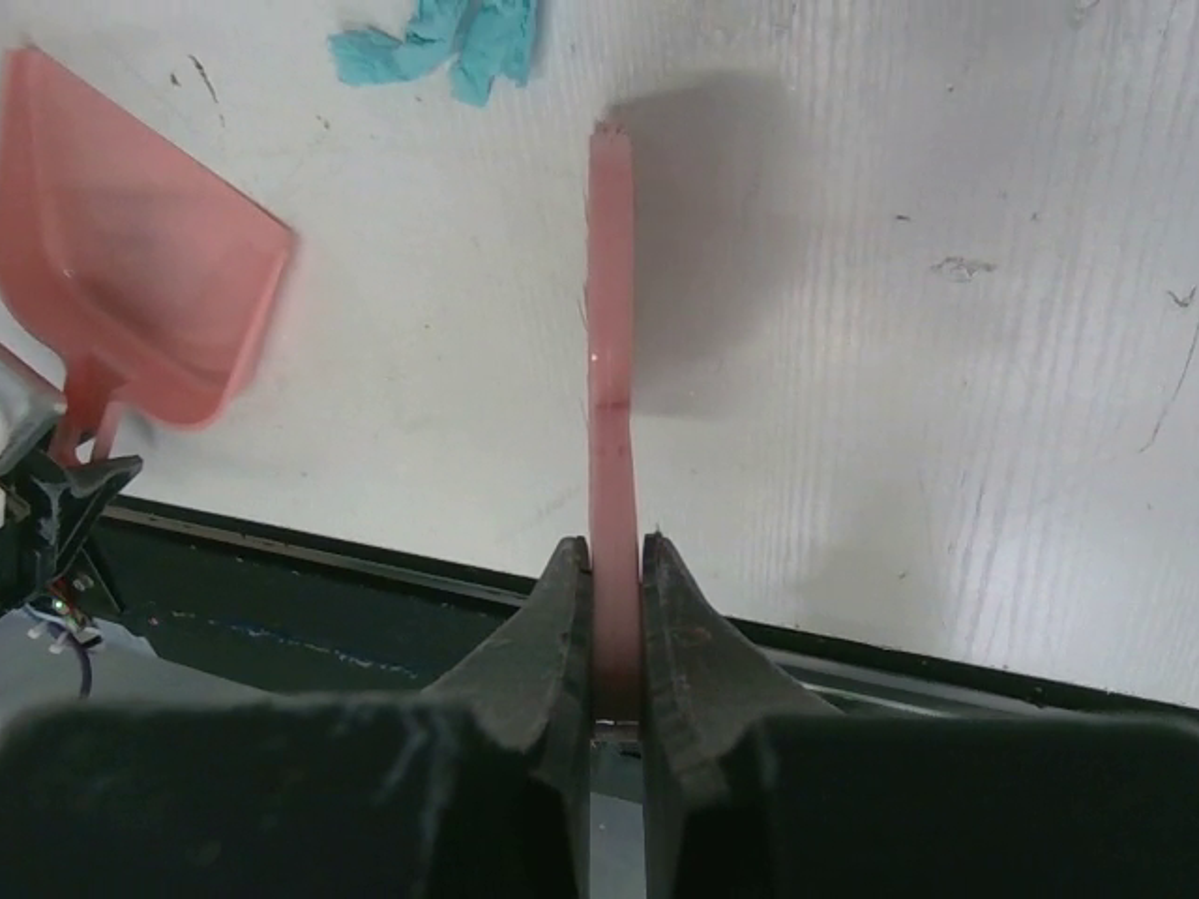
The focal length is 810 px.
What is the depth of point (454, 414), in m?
0.361
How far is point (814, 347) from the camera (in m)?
0.281
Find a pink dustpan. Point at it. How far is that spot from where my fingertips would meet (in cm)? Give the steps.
Where the fingertips would meet: at (621, 553), depth ≈ 14.9 cm
Pink dustpan: at (139, 257), depth ≈ 38.2 cm
Ahead = object depth − fingertip depth = 38.2 − 14.9 = 23.3 cm
Right of the fingertips ≈ -23.2 cm
Down from the fingertips ≈ -11.3 cm
Straight-line distance = √(ahead² + right² + down²) = √(23.3² + (-23.2)² + (-11.3)²) = 34.8 cm
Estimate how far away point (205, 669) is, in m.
0.590
